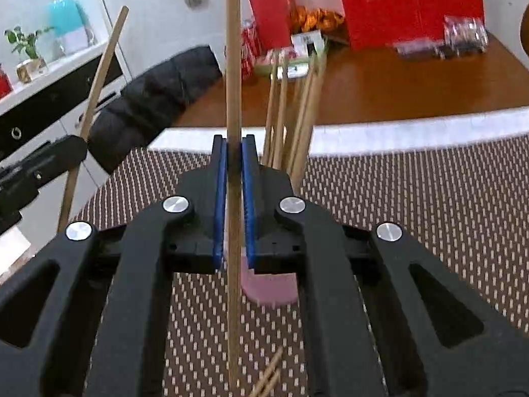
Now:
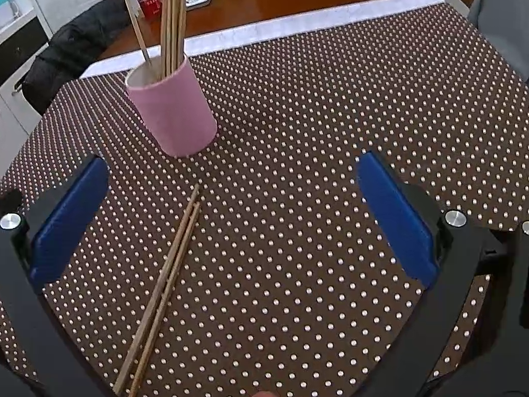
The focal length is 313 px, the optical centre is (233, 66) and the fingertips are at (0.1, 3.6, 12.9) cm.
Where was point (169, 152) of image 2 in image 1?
[251, 294]
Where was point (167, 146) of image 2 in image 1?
[251, 285]
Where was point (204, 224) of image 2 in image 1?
[280, 396]
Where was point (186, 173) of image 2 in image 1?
[269, 328]
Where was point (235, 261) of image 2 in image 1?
out of view
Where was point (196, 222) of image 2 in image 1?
[272, 392]
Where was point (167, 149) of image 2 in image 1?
[250, 290]
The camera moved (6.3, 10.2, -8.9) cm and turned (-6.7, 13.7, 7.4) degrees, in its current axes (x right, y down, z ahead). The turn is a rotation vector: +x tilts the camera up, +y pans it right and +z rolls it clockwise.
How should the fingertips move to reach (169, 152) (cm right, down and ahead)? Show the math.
Same point in image 1: (251, 294)
Lens distortion: too large to triangulate
Estimated depth: about 37.5 cm
Right of the camera: about -8.1 cm
Down from the camera: about 10.8 cm
From the fingertips = (right, down, depth) - fingertips = (-8.1, 10.8, 37.5) - (0.1, 3.6, 12.9) = (-8.2, 7.2, 24.6) cm
Between the fingers? no
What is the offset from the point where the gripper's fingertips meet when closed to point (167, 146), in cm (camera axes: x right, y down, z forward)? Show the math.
Same point in image 1: (251, 285)
Lens distortion: too large to triangulate
Estimated depth: about 36.9 cm
Right of the camera: about -8.1 cm
Down from the camera: about 9.8 cm
From the fingertips = (right, down, depth) - fingertips = (-8.1, 9.8, 36.9) - (0.1, 3.6, 12.9) = (-8.2, 6.2, 24.0) cm
Between the fingers? no
